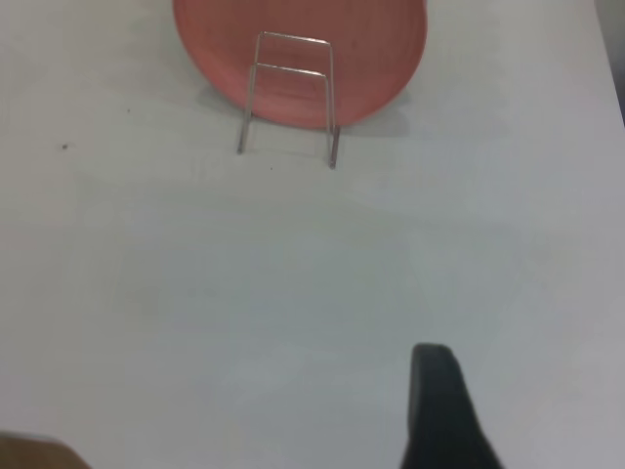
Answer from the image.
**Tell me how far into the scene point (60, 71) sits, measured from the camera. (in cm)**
about 57.4 cm

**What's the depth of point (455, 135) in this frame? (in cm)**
about 56.0 cm

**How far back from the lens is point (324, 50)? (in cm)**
about 51.1 cm

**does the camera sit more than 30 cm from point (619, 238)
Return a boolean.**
true

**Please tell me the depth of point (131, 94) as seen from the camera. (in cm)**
about 56.4 cm

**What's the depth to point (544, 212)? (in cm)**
about 52.0 cm

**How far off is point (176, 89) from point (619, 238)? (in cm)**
about 42.1 cm

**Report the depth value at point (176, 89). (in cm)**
about 57.1 cm

